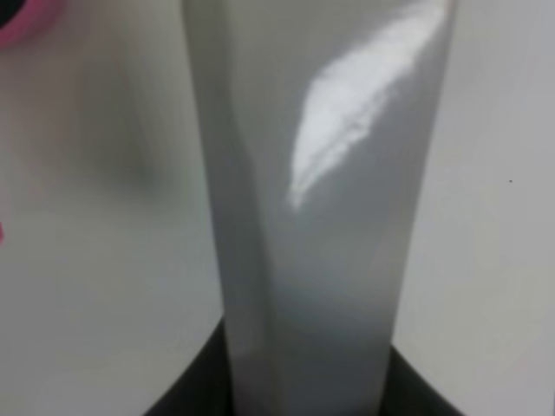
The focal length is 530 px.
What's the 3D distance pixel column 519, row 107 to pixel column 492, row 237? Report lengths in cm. 7.6 cm
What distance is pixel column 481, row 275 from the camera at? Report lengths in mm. That's 318 mm.
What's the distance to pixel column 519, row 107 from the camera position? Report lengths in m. Close to 0.296 m.
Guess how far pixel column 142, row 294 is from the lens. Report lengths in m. Its depth is about 0.289 m.
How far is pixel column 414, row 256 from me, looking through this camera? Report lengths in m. Looks like 0.308 m.
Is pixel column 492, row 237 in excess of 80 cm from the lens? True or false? false
